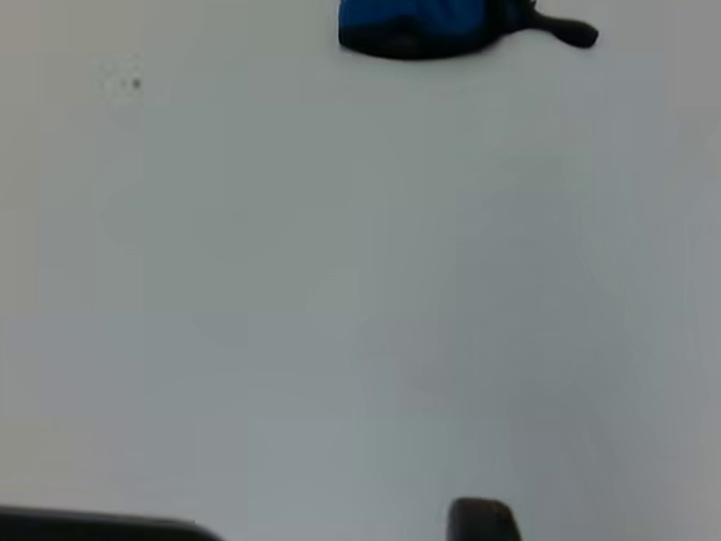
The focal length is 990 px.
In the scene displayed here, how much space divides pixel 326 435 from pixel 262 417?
0.108 ft

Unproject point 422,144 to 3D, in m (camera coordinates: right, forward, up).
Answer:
(0.034, 0.553, 0.070)

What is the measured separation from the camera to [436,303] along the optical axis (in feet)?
1.669

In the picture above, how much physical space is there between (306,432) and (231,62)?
0.230 m

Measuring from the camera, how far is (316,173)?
1.792ft

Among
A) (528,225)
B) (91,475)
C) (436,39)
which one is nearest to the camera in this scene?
(91,475)

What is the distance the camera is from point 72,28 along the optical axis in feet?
1.952

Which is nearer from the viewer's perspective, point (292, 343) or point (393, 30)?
point (292, 343)

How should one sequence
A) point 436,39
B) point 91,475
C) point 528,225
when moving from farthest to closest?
point 436,39 > point 528,225 > point 91,475

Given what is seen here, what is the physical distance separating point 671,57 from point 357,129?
0.184 metres

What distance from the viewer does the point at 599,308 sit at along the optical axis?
0.505 meters

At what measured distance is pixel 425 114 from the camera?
561 mm

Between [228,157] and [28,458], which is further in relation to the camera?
[228,157]

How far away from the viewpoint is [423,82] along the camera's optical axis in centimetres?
57.1

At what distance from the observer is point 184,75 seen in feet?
1.896

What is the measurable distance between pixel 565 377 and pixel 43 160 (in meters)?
0.308

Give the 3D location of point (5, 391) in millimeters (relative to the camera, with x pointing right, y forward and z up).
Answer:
(-178, 494, -61)

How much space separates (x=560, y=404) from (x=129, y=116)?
0.288 m

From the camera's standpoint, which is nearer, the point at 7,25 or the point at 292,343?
the point at 292,343

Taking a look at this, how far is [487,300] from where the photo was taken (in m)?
0.508

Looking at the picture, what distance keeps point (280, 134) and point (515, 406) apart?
0.661ft

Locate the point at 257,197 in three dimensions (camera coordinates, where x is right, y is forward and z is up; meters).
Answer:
(-0.056, 0.540, 0.040)

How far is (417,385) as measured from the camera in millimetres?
489
